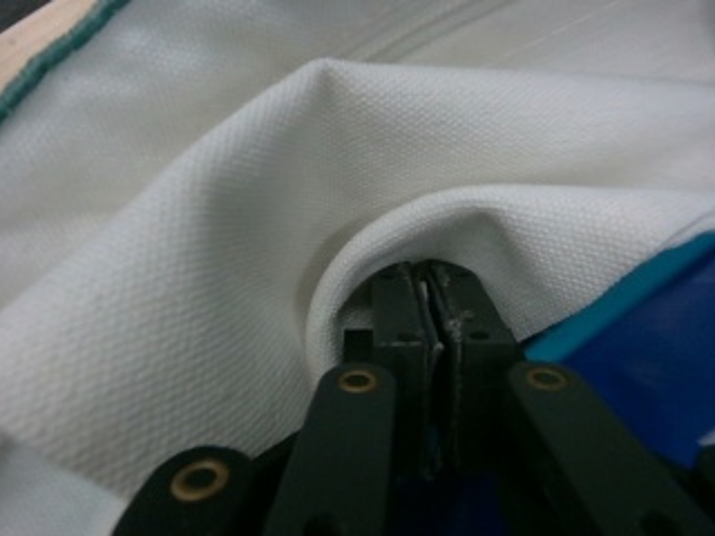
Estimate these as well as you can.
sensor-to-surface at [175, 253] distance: 8.8 cm
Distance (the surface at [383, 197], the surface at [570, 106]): 5.3 cm
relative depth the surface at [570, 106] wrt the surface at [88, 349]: 3.7 cm
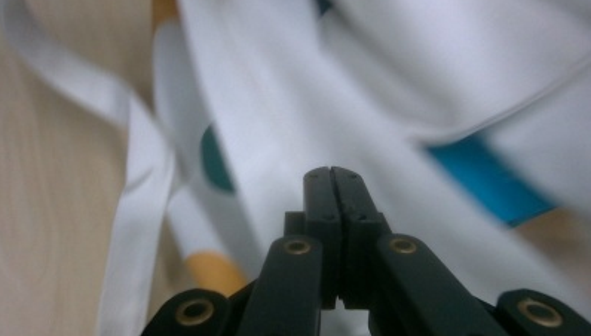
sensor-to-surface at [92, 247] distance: 19.8 cm
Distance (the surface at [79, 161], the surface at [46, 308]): 9.1 cm
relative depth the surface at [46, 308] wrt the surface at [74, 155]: -3.7 cm
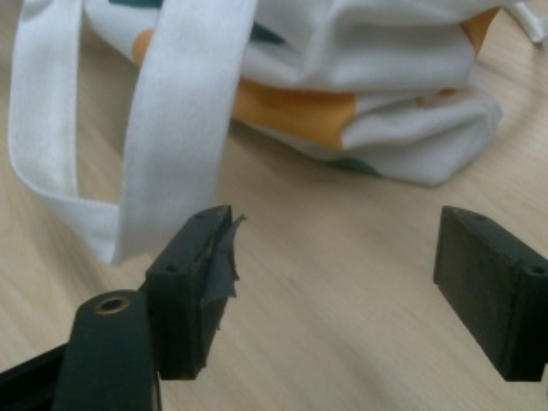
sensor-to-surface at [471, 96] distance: 18.0 cm
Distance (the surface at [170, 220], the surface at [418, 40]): 11.8 cm
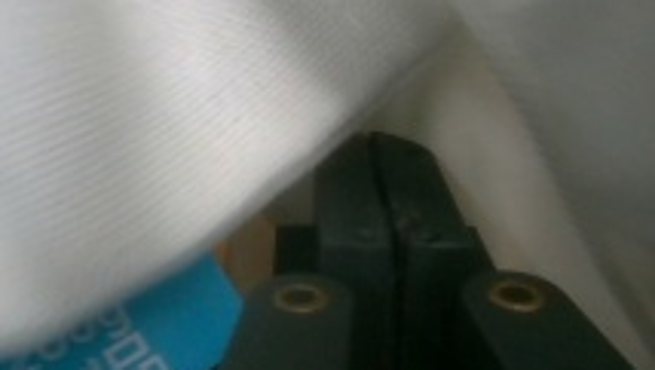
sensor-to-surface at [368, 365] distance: 8.0 cm
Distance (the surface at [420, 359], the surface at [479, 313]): 1.4 cm
